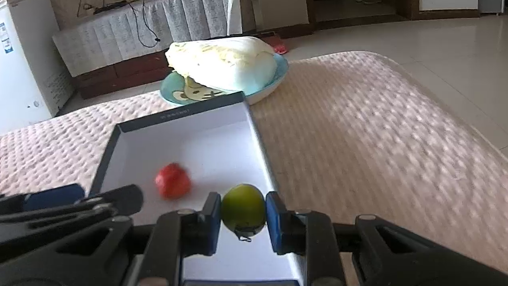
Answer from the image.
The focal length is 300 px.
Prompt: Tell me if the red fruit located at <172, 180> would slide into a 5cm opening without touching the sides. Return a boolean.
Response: True

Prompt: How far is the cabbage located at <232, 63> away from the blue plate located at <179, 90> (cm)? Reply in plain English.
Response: I get 13.2cm.

